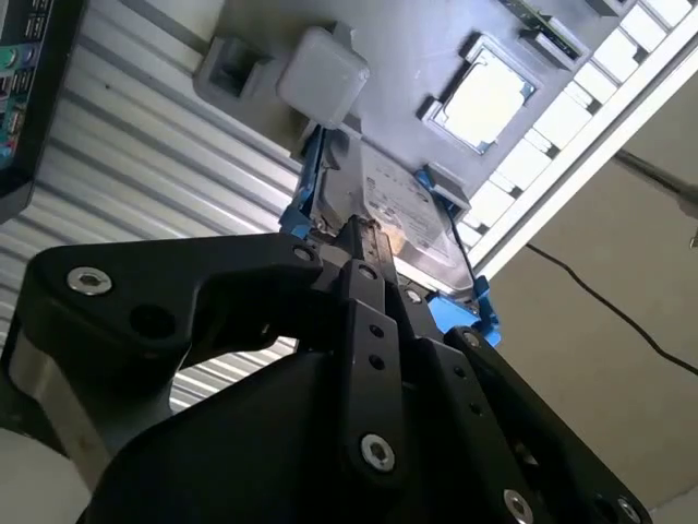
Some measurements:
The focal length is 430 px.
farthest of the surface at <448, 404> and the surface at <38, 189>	surface at <38, 189>
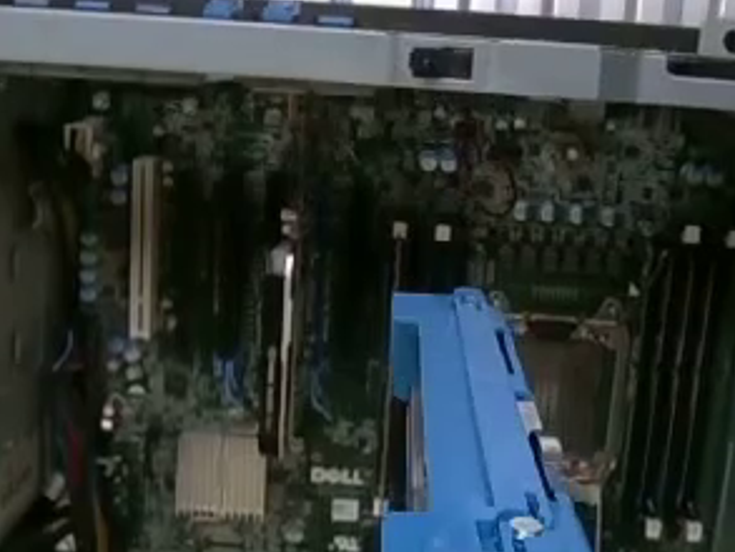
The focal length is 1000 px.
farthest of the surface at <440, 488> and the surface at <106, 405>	surface at <106, 405>
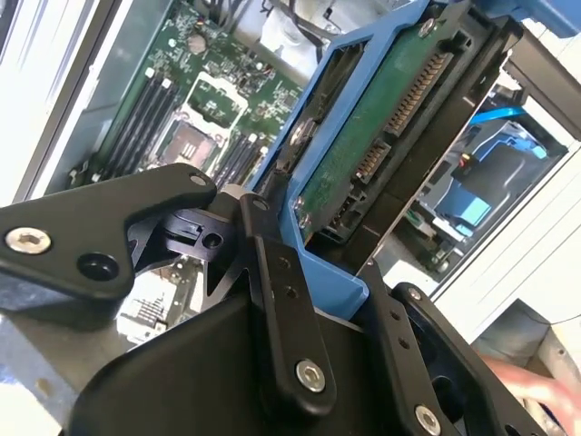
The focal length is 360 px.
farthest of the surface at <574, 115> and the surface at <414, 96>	surface at <574, 115>
